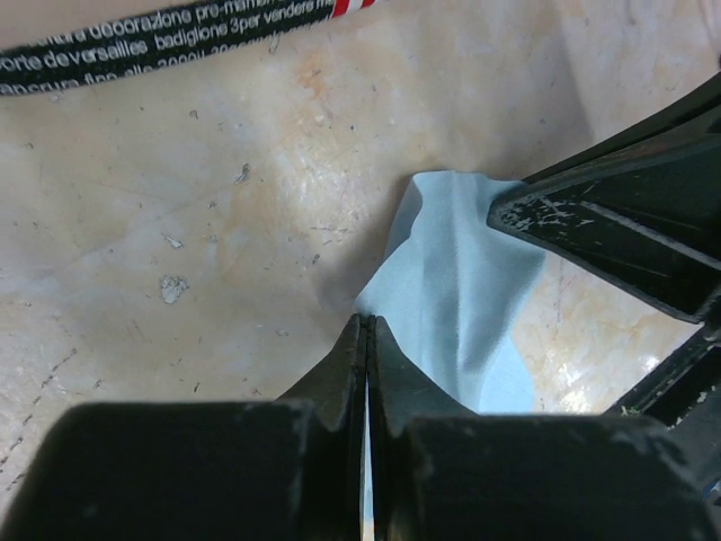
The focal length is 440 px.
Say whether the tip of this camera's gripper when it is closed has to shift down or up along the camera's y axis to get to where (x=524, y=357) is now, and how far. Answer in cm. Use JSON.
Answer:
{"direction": "down", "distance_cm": 2.1}

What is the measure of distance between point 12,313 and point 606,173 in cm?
18.5

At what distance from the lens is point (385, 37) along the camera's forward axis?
6.18 inches

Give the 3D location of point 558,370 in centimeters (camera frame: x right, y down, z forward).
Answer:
(9.5, 4.9, 21.6)

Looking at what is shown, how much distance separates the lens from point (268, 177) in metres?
0.147

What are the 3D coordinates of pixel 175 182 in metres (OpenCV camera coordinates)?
(-0.059, -0.028, 0.135)

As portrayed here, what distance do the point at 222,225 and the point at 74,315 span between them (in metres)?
0.050

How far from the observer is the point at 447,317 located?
175 mm

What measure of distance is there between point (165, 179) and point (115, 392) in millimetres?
68

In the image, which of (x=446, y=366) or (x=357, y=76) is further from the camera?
(x=446, y=366)

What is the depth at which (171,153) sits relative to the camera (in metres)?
0.134

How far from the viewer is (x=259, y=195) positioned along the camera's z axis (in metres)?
0.146

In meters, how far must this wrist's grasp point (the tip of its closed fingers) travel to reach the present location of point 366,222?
0.040

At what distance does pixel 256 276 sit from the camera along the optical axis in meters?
0.149

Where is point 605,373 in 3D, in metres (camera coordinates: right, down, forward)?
(0.126, 0.054, 0.230)

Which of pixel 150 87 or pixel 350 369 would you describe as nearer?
pixel 350 369

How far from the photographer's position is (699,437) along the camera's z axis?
0.269 m

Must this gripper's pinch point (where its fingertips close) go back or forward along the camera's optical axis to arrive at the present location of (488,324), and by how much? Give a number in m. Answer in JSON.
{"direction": "forward", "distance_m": 0.031}

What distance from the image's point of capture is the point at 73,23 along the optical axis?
120 millimetres

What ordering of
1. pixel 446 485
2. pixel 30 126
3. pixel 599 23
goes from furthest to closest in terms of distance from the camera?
pixel 599 23 > pixel 30 126 > pixel 446 485

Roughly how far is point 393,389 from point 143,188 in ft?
0.323

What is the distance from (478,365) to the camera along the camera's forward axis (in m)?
0.179

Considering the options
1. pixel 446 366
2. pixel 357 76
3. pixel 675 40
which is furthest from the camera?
pixel 675 40

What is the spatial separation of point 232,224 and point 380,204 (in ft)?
0.177

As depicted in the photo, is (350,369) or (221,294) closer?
(350,369)

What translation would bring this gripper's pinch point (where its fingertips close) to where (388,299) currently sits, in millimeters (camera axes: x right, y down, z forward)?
(7, -9, 11)

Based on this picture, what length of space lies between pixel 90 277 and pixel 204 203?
4.0 centimetres
